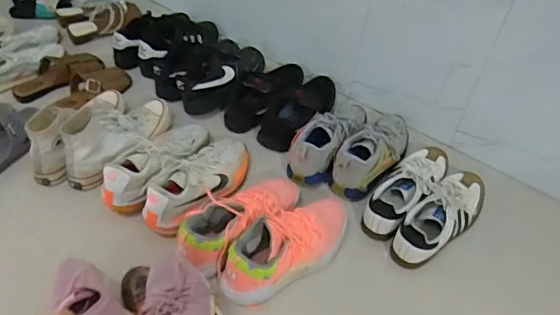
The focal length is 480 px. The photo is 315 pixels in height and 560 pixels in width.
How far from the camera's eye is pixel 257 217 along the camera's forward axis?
94.9 centimetres

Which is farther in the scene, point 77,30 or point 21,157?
point 77,30

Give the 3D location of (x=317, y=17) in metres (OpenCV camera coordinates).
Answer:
(0.114, -0.428, 1.460)

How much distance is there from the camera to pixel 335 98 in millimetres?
1411

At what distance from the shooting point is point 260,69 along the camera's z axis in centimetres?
140.4

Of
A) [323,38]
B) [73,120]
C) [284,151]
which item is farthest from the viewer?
[323,38]

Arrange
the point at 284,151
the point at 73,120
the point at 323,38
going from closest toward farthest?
the point at 73,120 < the point at 284,151 < the point at 323,38

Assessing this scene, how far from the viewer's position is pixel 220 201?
3.040 feet

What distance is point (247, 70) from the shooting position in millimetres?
1355

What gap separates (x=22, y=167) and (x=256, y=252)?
64.0cm

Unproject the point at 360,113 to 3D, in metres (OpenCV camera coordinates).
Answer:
(0.218, -0.119, 1.294)

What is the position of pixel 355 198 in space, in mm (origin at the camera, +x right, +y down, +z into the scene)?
(175, 96, 1107)

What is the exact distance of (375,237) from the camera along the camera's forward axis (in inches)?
41.96

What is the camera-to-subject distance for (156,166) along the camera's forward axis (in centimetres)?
104.6

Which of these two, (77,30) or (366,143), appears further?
(77,30)

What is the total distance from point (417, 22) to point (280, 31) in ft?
1.552

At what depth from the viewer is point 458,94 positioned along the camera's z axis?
3.910ft

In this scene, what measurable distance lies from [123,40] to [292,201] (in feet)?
2.403

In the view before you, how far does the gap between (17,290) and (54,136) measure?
40.1cm

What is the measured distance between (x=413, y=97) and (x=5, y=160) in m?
1.056

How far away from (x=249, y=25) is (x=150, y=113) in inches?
20.86

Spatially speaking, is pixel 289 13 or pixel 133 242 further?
pixel 289 13

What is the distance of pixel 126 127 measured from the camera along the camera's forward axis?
116.9cm
